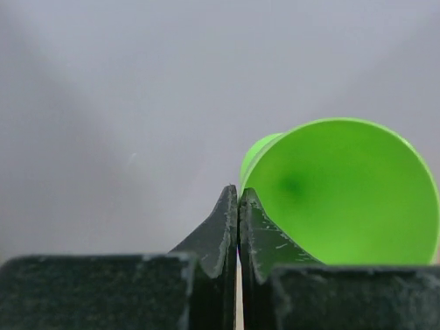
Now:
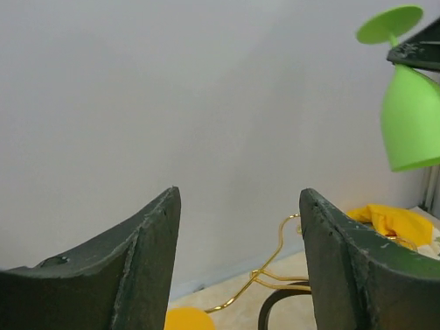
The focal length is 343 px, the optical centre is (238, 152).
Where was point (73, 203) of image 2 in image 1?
[206, 152]
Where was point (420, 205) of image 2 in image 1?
out of view
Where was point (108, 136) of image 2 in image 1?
[258, 89]
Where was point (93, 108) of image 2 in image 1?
[251, 58]
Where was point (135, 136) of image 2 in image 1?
[283, 94]
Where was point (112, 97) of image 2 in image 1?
[273, 49]
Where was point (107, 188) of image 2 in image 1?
[240, 143]
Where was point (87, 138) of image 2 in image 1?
[237, 89]
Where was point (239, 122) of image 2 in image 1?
[388, 97]
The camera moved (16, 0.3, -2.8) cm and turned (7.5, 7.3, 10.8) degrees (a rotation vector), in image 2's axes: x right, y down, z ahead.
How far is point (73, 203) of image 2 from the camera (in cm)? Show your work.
Match in image 1: (206, 152)
Lens distortion: small
Corrected for the turn = (206, 152) rotated by (-7.5, -7.3, -10.8) degrees = (166, 208)
Parallax in x = 166 - 73 = 93 px
Pixels from centre = 166 - 238 = -72 px
Depth = (focal length * move right - pixels from centre * move ahead) / parallax = (343 * 16 - (-72) * (-2.8)) / 93 = (5488 - 201.6) / 93 = 5286.4 / 93 = 56.8 cm
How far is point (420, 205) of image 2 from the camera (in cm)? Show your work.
Match in image 1: out of view, so can't triangulate
Estimated depth: about 94.1 cm
